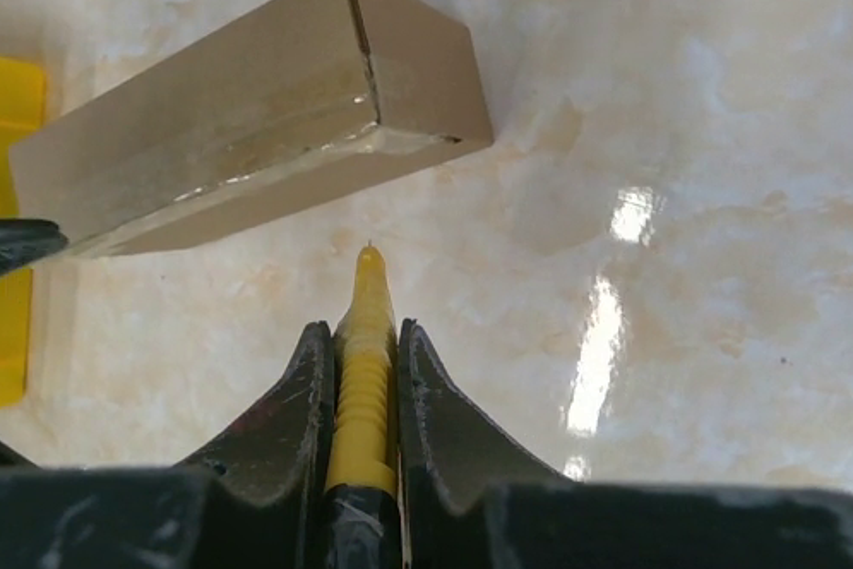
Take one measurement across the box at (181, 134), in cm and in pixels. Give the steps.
Actual size ≈ 19.9 cm
Edge pixels: (17, 190), (470, 37)
Size in pixels = √((470 - 17)² + (190 - 37)²) = 478 px
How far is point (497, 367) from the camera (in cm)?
27.9
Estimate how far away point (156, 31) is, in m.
0.366
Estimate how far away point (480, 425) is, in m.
0.090
